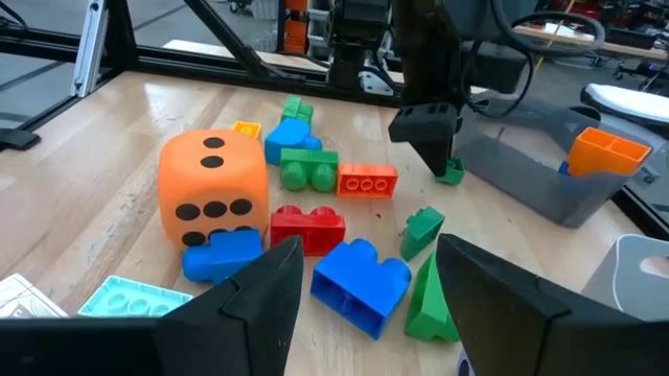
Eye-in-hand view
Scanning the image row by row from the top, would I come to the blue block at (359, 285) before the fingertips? no
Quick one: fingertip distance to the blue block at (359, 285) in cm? 14.7 centimeters
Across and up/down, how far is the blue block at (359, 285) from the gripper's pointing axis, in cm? right by 0.6 centimeters; down by 9.7 centimeters
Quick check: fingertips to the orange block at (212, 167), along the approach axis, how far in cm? 14.4 centimeters
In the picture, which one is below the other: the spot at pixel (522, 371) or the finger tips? the spot at pixel (522, 371)
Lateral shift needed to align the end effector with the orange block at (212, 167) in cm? left by 10.2 centimeters
